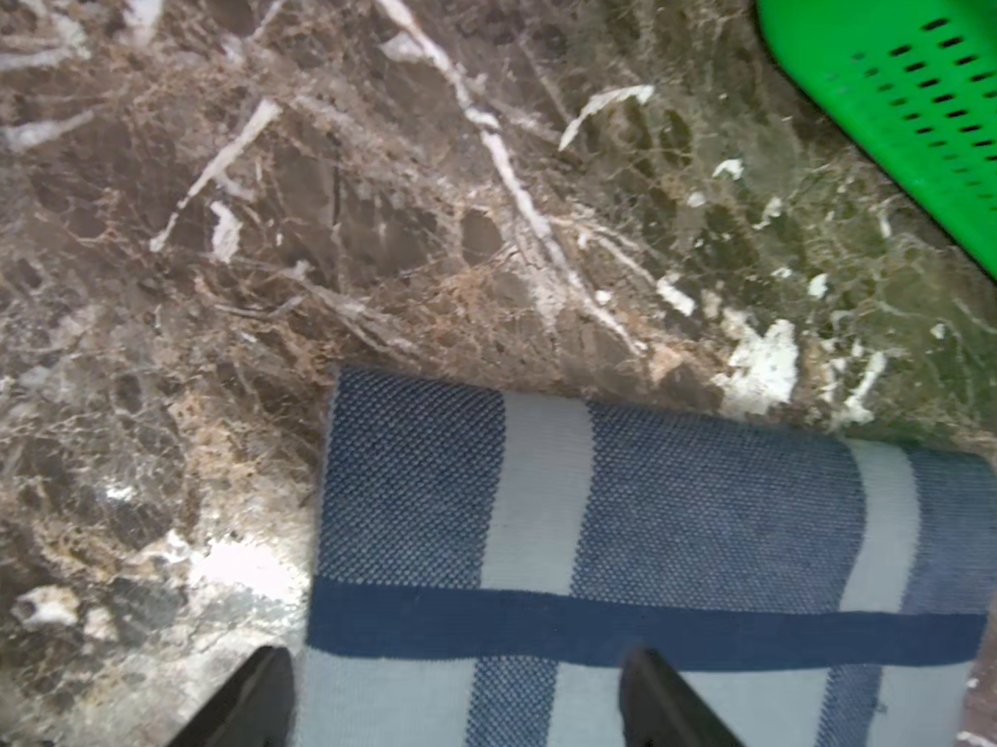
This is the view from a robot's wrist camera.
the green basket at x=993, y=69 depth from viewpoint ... 136 mm
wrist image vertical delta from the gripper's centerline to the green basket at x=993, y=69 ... 101 mm up
